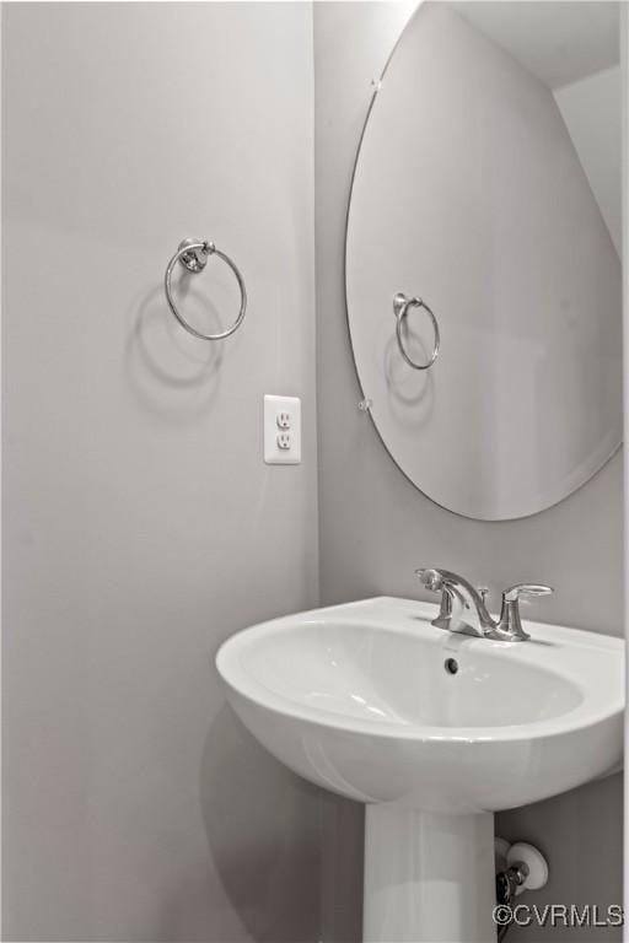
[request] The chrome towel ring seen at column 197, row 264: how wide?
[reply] 0.5 feet.
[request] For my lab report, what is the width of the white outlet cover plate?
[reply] 0.2 feet.
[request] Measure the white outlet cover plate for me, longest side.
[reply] 0.4 feet.
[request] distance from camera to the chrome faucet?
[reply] 4.3 feet.
